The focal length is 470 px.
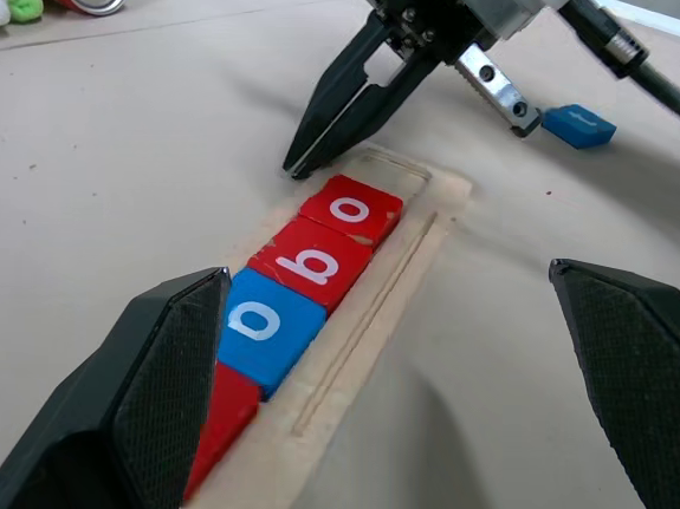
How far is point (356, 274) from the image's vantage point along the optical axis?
0.159m

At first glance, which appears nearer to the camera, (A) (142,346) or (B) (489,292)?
(A) (142,346)

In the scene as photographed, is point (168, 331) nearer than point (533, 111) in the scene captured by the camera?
Yes

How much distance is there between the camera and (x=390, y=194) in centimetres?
20.2

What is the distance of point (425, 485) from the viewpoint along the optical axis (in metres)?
0.115

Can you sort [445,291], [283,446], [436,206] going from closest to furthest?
1. [283,446]
2. [445,291]
3. [436,206]

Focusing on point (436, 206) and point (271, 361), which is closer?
point (271, 361)

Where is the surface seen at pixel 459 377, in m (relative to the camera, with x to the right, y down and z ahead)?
(0.036, 0.037, 0.139)

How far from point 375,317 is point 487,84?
101 millimetres

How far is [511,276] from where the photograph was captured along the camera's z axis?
174 millimetres

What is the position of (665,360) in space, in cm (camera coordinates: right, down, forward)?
(4.7, 1.5, 6.5)

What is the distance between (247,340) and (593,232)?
0.515 feet

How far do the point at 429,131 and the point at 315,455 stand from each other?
18.5 centimetres

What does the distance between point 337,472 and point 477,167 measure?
166mm

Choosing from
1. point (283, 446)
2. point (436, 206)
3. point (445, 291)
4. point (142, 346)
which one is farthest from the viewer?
point (436, 206)

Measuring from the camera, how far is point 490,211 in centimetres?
20.3

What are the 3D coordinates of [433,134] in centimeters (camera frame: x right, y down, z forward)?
(5.0, -6.5, 24.8)

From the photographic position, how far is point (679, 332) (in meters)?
0.064

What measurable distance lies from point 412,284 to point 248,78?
0.171 metres

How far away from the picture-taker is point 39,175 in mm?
189

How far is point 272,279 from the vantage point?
5.97 inches

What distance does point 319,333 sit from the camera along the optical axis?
143mm

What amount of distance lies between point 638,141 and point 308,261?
0.237 m
